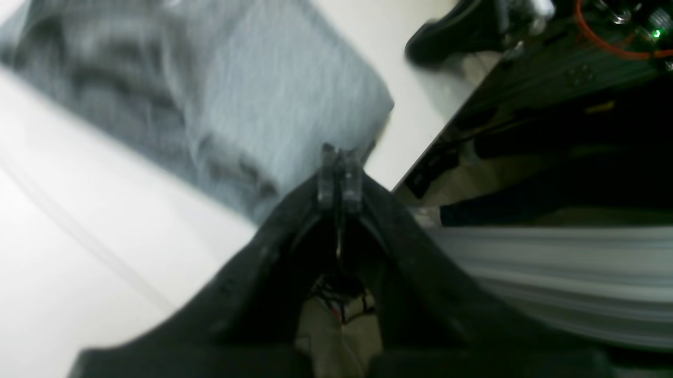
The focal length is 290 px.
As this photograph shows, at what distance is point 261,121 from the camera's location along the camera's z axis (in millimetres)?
210

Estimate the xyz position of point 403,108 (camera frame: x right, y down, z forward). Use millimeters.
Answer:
(59, -81, 277)

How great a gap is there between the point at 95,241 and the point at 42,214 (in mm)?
28

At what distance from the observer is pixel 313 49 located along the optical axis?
0.235m

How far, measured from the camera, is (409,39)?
0.950ft

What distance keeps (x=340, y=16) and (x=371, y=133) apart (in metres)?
0.111

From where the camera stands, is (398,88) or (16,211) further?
(398,88)

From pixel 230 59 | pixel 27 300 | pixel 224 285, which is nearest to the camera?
pixel 224 285

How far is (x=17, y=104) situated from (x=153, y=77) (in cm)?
6.8

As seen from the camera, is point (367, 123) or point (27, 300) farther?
point (367, 123)

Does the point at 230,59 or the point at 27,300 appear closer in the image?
the point at 27,300

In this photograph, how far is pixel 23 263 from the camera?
0.472 feet

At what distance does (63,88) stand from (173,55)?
64 mm

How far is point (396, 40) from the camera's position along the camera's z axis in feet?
0.929

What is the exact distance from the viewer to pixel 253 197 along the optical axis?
0.660 ft

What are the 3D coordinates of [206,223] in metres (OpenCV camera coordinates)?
(-0.089, 0.021, 0.188)

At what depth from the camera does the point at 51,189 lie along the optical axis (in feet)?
0.502

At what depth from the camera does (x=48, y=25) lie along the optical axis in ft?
0.525

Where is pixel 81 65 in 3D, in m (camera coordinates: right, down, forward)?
(-0.154, -0.075, 0.166)

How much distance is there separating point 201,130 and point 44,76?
8.4 cm

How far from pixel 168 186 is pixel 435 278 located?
0.178m

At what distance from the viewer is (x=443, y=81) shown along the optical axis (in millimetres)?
309

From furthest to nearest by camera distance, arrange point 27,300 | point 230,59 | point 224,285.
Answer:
1. point 230,59
2. point 27,300
3. point 224,285
